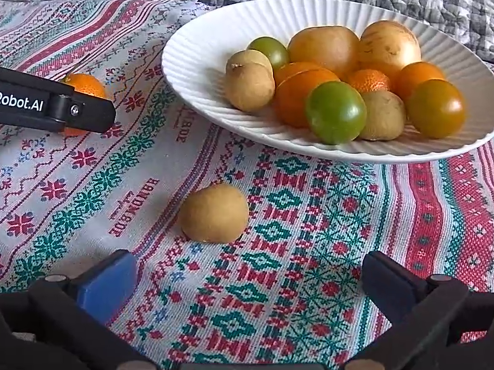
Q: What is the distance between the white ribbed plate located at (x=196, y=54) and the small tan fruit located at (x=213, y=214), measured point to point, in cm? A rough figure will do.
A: 12 centimetres
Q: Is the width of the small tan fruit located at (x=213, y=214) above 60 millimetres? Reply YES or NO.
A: NO
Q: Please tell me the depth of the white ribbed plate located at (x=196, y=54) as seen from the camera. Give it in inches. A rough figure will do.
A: 9 inches
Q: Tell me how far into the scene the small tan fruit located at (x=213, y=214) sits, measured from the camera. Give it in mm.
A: 157 millimetres
